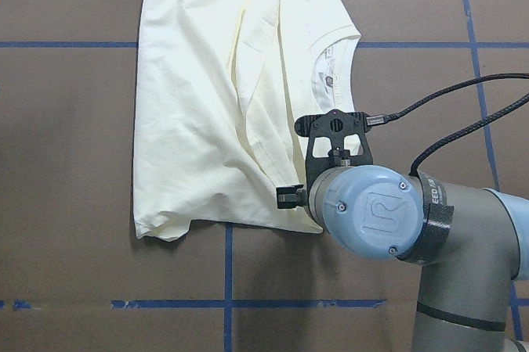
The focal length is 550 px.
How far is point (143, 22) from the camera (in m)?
0.896
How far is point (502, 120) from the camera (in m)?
0.859
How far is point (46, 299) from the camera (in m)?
0.758
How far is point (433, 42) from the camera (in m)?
0.902
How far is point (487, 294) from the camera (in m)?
0.459
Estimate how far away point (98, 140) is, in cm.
84.0
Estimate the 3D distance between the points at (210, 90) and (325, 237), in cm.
28.1
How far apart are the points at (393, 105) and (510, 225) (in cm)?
40.2
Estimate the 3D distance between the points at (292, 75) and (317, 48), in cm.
6.9
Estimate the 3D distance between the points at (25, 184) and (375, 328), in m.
0.543
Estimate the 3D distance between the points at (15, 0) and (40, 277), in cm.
46.1
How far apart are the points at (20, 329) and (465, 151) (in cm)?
68.8
